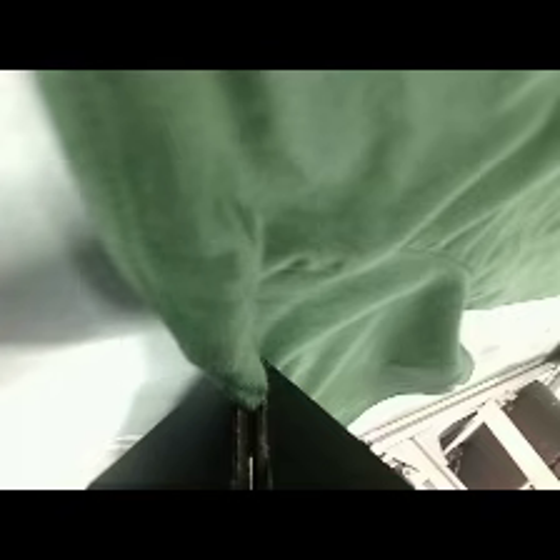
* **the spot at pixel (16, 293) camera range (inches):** 4.7
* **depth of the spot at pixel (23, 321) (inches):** 5.0
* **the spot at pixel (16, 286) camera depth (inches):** 4.6
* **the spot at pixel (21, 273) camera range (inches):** 4.6
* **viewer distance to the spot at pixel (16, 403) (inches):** 5.7
